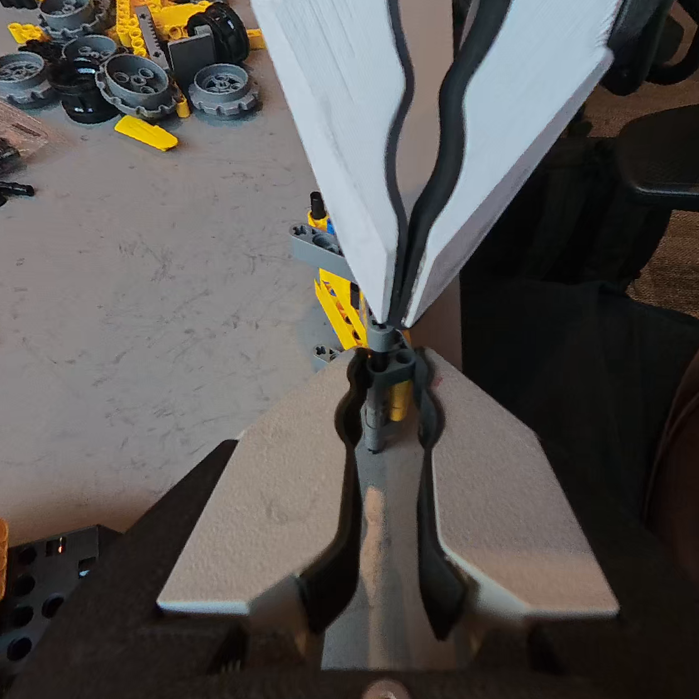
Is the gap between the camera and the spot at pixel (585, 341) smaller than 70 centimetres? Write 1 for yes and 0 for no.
1

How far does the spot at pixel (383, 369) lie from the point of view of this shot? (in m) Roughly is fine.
The estimated depth of the spot at pixel (383, 369) from the camera is 0.13 metres.

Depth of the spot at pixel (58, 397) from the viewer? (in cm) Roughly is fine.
In camera coordinates, the spot at pixel (58, 397) has a depth of 19 centimetres.

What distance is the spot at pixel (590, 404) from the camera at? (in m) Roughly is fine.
The spot at pixel (590, 404) has a depth from the camera of 0.27 metres.

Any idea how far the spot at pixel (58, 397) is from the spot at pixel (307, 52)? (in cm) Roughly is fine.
The distance from the spot at pixel (58, 397) to the spot at pixel (307, 52) is 17 centimetres.

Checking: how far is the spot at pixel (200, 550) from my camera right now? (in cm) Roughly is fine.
The range from the camera to the spot at pixel (200, 550) is 7 centimetres.

